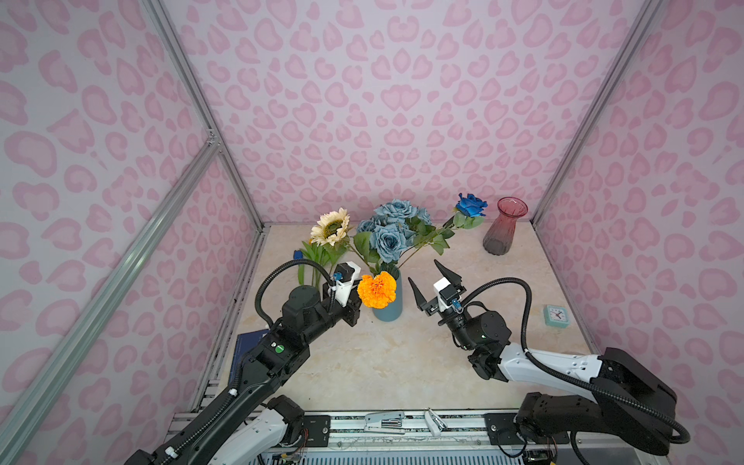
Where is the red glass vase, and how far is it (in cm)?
(498, 240), 107.0 cm
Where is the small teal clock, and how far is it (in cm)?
(557, 316), 93.3 cm
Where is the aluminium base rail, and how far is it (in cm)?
(441, 438), 73.8 cm
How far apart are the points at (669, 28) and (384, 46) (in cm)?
68.4
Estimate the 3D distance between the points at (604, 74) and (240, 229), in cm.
130.1
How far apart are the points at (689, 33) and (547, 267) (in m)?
0.712
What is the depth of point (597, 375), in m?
0.457
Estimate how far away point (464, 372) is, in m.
0.847
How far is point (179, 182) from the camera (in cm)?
78.0
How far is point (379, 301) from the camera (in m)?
0.571
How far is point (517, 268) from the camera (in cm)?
108.2
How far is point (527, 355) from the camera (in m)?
0.561
